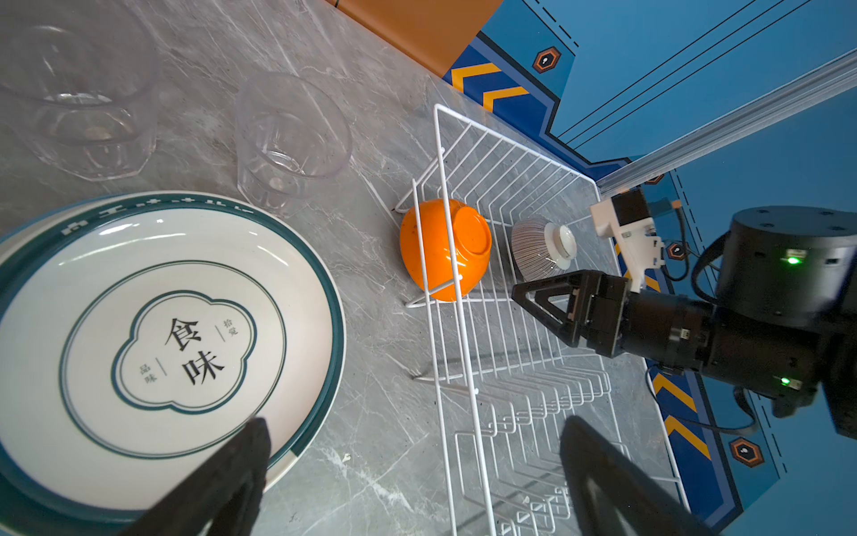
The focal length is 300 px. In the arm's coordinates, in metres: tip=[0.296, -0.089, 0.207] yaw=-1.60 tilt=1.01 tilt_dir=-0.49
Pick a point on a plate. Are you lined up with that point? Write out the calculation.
Plate: pixel (171, 307)
Going straight down, the gripper lands at: (285, 415)
Offset right in the image ≈ -0.081 m
Offset up in the image ≈ 0.064 m
Image right, in the arm's axes = (cos(yaw), sin(yaw)) = (cos(-1.60), sin(-1.60)) = (-0.029, -1.000)
Image up, in the arm's axes = (-sin(yaw), cos(yaw)) = (1.000, -0.029)
Move = offset right × image right + offset up × image up = -0.081 × (-0.029, -1.000) + 0.064 × (1.000, -0.029) = (0.066, 0.079) m
New position = tip + move = (0.296, -0.089) + (0.066, 0.079) = (0.362, -0.010) m
Distance to move = √(0.066² + 0.079²) = 0.103 m
Lined up (within 0.02 m)? 0.103 ≥ 0.02, so no
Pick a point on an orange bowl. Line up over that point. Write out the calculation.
Orange bowl: pixel (471, 233)
Going straight down, the gripper lands at: (285, 415)
Offset right in the image ≈ 0.145 m
Offset up in the image ≈ 0.157 m
Image right, in the arm's axes = (cos(yaw), sin(yaw)) = (cos(-1.60), sin(-1.60)) = (-0.029, -1.000)
Image up, in the arm's axes = (-sin(yaw), cos(yaw)) = (1.000, -0.029)
Move = offset right × image right + offset up × image up = 0.145 × (-0.029, -1.000) + 0.157 × (1.000, -0.029) = (0.153, -0.150) m
New position = tip + move = (0.296, -0.089) + (0.153, -0.150) = (0.449, -0.239) m
Distance to move = √(0.153² + (-0.150)²) = 0.214 m
Lined up before the move (within 0.02 m)? 0.214 ≥ 0.02, so no
